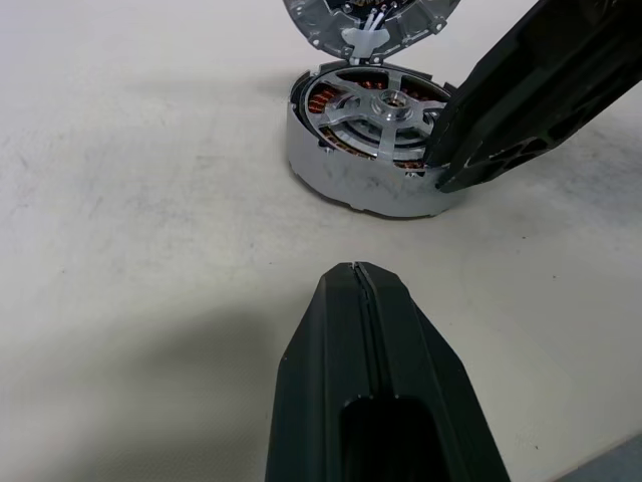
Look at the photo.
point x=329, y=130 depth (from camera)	16 cm.
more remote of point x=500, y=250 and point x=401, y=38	Point x=401, y=38.
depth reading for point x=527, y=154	14 cm.
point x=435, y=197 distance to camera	16 cm.
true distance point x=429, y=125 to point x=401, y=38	5 cm.
